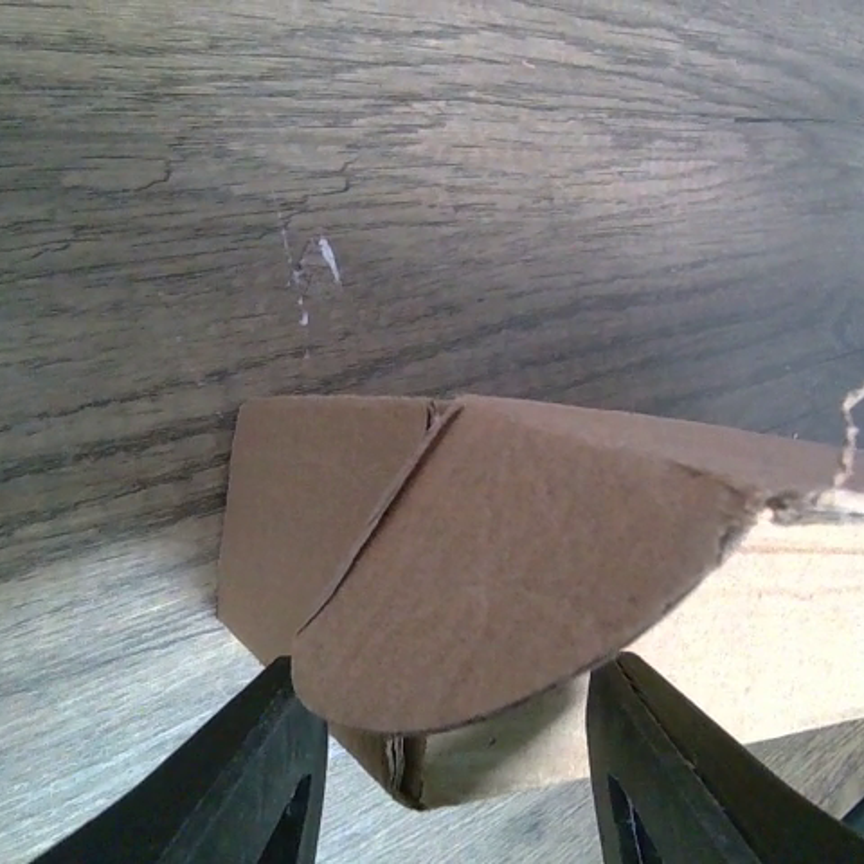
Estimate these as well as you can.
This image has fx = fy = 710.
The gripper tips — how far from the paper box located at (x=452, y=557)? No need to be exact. Approximately 3cm
